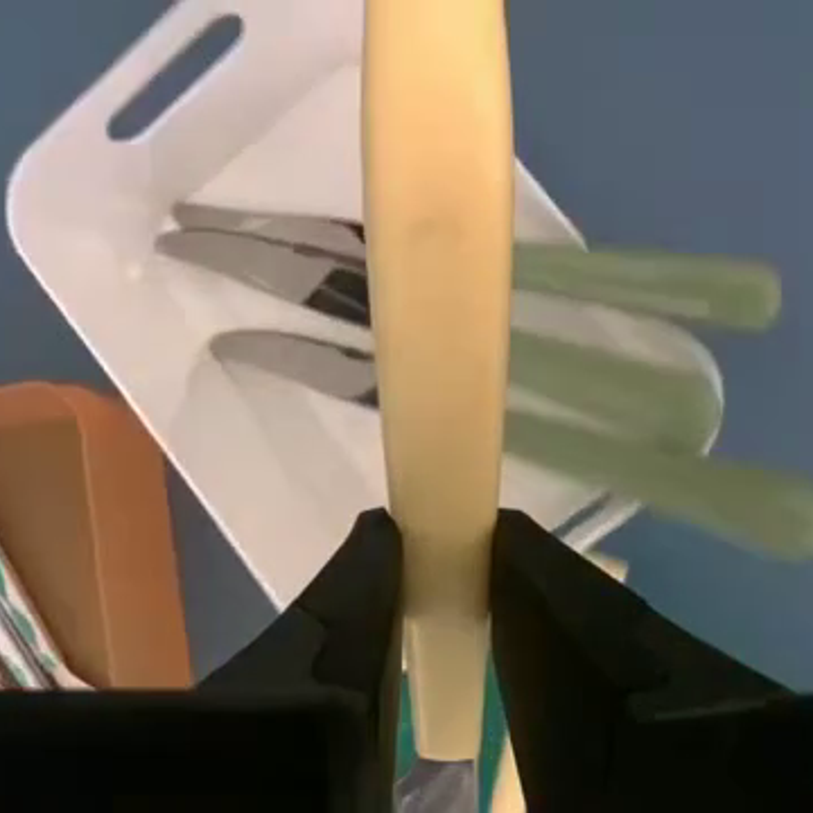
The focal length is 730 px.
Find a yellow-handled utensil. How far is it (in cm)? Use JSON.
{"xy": [432, 269], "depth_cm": 8.9}
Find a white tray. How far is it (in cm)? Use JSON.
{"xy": [107, 193], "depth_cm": 25.6}
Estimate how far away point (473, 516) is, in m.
0.100
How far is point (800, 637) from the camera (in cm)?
26.6
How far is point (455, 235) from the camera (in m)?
0.086
